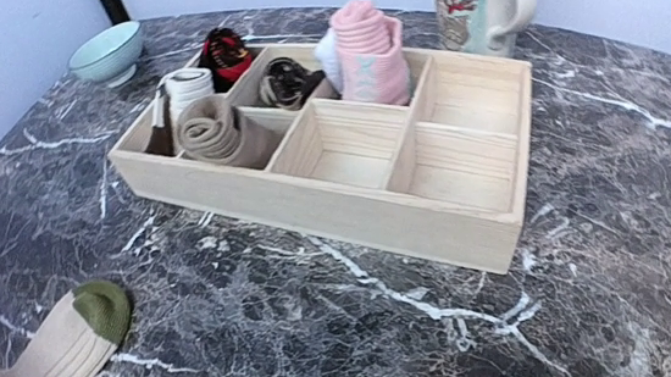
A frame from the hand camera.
Estimate the pink sock at (375, 67)'s real width, not how big it looks in the image.
a) 0.04 metres
b) 0.03 metres
c) 0.06 metres
a

Report the depth value at the pink sock at (375, 67).
a) 0.43 metres
b) 0.26 metres
c) 0.16 metres
b

